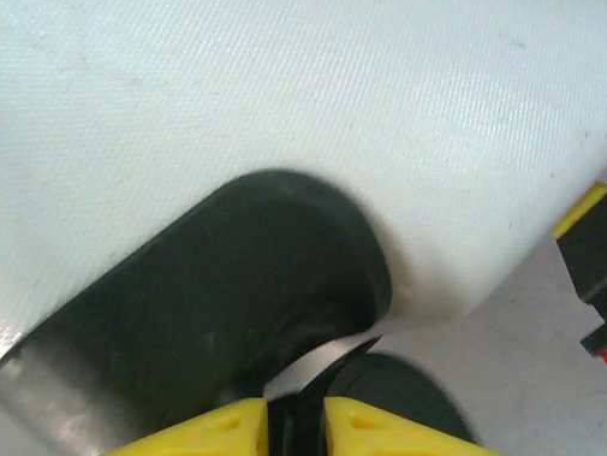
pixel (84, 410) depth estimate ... 7.8 cm
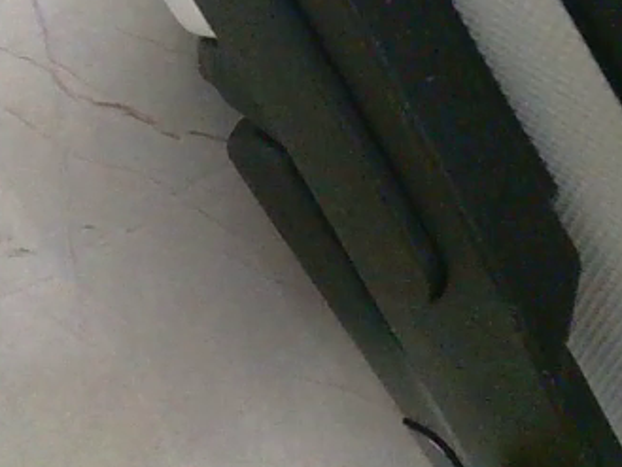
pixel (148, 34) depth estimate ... 13.1 cm
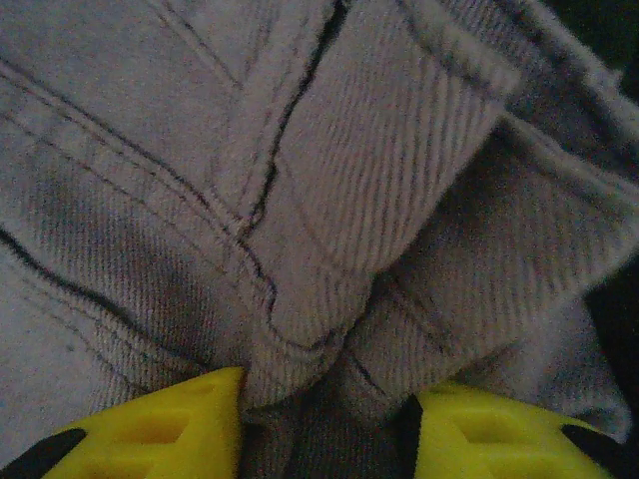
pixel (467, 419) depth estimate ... 7.0 cm
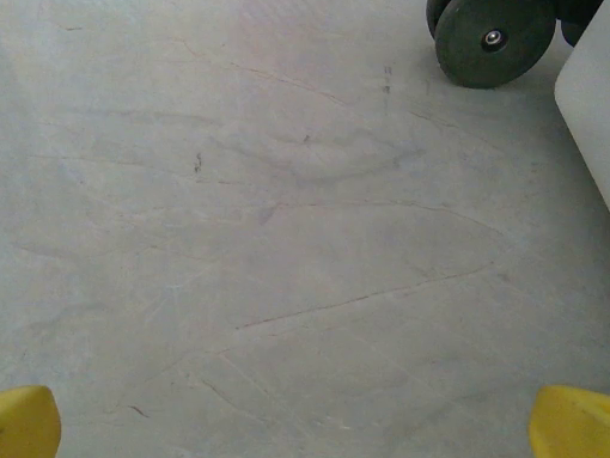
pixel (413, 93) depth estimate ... 25.6 cm
